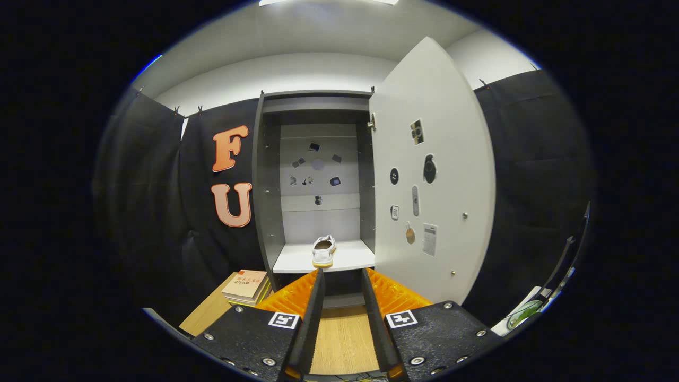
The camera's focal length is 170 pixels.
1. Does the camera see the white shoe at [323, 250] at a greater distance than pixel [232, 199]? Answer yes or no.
no
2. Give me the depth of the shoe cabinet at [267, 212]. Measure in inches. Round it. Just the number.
21
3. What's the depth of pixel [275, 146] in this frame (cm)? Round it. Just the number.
64
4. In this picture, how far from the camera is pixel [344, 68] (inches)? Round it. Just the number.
43
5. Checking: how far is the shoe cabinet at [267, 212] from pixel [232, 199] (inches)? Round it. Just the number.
21
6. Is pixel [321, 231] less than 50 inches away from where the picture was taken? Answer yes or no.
yes
